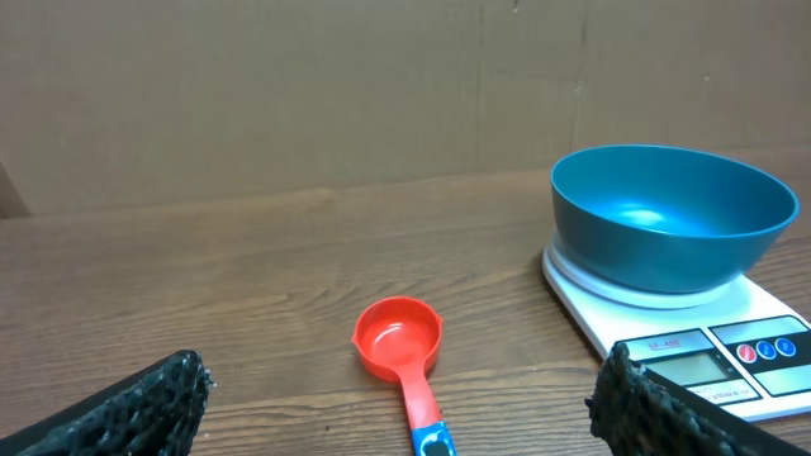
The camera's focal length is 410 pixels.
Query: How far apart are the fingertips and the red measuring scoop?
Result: About 23.3 centimeters straight-line.
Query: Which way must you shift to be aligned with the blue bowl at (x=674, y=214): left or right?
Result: I'm going with right.
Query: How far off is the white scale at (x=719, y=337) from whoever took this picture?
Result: Roughly 28.9 centimeters from the viewpoint.
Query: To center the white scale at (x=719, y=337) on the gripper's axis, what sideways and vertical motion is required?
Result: Go 22.2 centimeters right and 12.4 centimeters down.
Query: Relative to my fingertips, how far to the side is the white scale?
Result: It's 22.2 centimeters right.
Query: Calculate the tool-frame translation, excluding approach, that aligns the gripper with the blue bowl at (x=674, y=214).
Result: Shift 25.1 centimeters right and 8.4 centimeters down.
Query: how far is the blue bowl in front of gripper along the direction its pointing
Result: Around 28.0 centimeters forward.
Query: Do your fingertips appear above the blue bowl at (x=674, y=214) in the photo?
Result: No.
